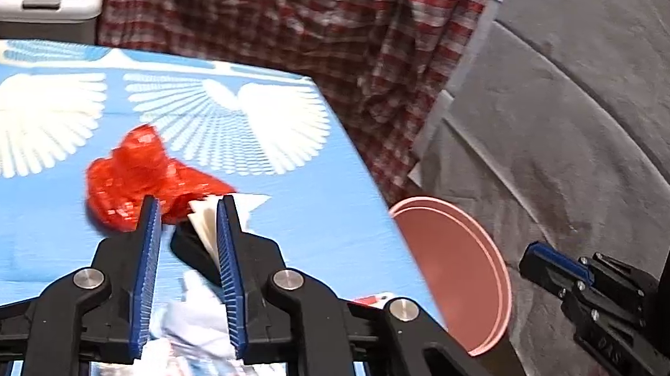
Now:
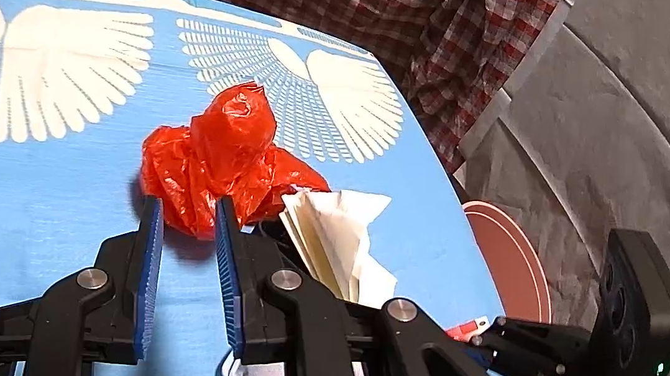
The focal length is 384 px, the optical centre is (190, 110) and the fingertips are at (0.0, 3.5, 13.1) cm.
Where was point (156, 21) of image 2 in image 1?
[108, 78]
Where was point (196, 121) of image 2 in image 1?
[113, 152]
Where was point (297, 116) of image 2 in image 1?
[225, 142]
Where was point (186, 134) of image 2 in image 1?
[112, 162]
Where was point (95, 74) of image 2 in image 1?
[61, 124]
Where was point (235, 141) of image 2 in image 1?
[135, 163]
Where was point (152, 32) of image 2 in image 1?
[105, 87]
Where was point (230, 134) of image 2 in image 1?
[131, 159]
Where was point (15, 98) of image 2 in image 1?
[4, 146]
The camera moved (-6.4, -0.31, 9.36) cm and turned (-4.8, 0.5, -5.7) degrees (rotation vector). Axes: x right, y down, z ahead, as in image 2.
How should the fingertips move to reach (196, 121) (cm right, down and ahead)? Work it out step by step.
Match in image 1: (113, 152)
Lens distortion: small
With the camera's turn undone = (113, 152) rotated by (4.8, -0.5, 5.7) degrees = (108, 112)
Parallax in x = 108 - 196 = -88 px
Pixels from centre = 108 - 190 = -82 px
Depth = (focal length * move right - pixels from centre * move ahead) / parallax = (384 * (-6.4) - (-82) * 9.36) / (-88) = (-2457.6 - (-767.52)) / (-88) = -1690.08 / (-88) = 19.2 cm
Right of the camera = (x - centre x) * depth / focal length = (196 - 190) * 19.2 / 384 = 0.3 cm
Down from the camera = (y - centre y) * depth / focal length = (121 - 110) * 19.2 / 384 = 0.5 cm
From the fingertips = (right, down, depth) - fingertips = (0.3, 0.5, 19.2) - (0.0, 3.5, 13.1) = (0.3, -3.0, 6.1) cm
Would closing now pinch that exact spot? no
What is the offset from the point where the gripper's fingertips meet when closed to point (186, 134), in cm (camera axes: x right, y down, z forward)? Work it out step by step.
Match in image 1: (112, 162)
Lens distortion: small
With the camera's turn undone = (112, 162) rotated by (4.8, -0.5, 5.7) degrees = (106, 122)
Parallax in x = 106 - 186 = -80 px
Pixels from centre = 106 - 190 = -84 px
Depth = (focal length * move right - pixels from centre * move ahead) / parallax = (384 * (-6.4) - (-84) * 9.36) / (-80) = (-2457.6 - (-786.24)) / (-80) = -1671.36 / (-80) = 20.9 cm
Right of the camera = (x - centre x) * depth / focal length = (186 - 190) * 20.9 / 384 = -0.2 cm
Down from the camera = (y - centre y) * depth / focal length = (134 - 110) * 20.9 / 384 = 1.3 cm
From the fingertips = (right, down, depth) - fingertips = (-0.2, 1.3, 20.9) - (0.0, 3.5, 13.1) = (-0.2, -2.2, 7.8) cm
Would closing now pinch that exact spot? no
